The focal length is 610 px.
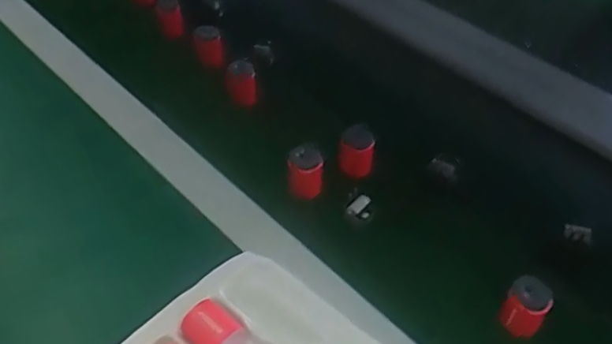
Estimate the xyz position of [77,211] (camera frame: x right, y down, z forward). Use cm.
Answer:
(-22.4, 3.9, 59.6)

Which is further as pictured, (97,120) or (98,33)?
(98,33)

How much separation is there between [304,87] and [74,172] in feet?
0.893

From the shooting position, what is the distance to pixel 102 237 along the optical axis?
618 mm

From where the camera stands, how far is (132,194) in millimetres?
613

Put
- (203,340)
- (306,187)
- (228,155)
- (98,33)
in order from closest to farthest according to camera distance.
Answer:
(203,340) → (306,187) → (228,155) → (98,33)

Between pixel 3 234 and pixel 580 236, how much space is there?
1.695ft

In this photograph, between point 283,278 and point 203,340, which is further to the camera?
point 283,278

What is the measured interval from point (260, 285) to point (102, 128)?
0.261 meters

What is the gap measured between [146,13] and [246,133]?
0.649ft

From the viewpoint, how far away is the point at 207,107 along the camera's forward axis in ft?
2.369

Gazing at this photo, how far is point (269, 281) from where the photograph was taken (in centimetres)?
46.7

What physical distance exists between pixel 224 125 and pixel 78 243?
20.8cm

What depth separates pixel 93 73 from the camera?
2.484 feet

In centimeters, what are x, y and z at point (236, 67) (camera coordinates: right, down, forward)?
(-7.3, -10.9, 63.4)

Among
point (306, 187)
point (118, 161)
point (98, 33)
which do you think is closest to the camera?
point (306, 187)

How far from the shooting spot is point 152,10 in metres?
0.733

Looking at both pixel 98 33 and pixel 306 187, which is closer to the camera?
pixel 306 187

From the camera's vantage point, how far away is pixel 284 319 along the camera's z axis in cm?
44.9

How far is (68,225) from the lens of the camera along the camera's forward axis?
0.597 meters

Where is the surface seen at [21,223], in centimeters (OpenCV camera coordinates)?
(-27.0, 4.9, 57.7)

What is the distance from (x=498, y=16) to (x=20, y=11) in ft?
2.733

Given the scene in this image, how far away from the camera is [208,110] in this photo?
72.0 cm
